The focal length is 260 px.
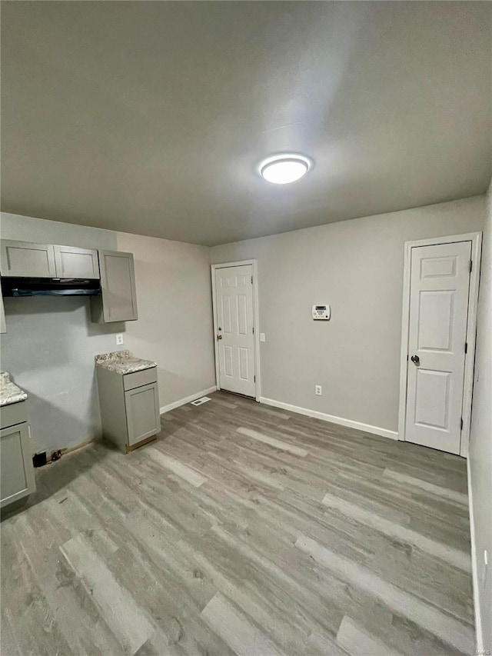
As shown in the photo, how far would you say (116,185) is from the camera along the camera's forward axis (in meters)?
1.90

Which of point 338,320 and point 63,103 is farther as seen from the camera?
point 338,320

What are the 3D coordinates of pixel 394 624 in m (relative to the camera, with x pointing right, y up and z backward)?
(0.73, -1.45, -1.30)

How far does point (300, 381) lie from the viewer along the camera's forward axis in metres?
3.57

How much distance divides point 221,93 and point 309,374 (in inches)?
119

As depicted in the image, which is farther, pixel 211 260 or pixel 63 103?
pixel 211 260

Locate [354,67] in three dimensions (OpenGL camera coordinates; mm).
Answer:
(387, 934, -948)

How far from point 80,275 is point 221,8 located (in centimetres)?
240

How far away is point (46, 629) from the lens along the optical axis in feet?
4.28

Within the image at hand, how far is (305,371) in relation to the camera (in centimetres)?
351

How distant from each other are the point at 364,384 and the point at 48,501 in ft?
10.5

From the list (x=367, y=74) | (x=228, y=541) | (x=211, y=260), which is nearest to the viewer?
(x=367, y=74)

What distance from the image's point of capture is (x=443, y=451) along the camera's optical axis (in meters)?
2.66

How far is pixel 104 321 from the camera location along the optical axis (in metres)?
2.81

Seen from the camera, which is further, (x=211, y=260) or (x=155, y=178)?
(x=211, y=260)

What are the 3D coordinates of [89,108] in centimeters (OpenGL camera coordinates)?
(-66, 93, -112)

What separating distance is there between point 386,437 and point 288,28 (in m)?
3.34

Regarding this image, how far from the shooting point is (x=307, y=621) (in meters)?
1.32

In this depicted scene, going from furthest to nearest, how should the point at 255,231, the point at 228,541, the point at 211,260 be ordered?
the point at 211,260
the point at 255,231
the point at 228,541

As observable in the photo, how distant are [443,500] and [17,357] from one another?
3841mm

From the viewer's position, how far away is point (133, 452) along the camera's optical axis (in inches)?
111

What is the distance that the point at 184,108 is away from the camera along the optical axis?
45.0 inches

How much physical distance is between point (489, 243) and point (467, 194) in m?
0.79
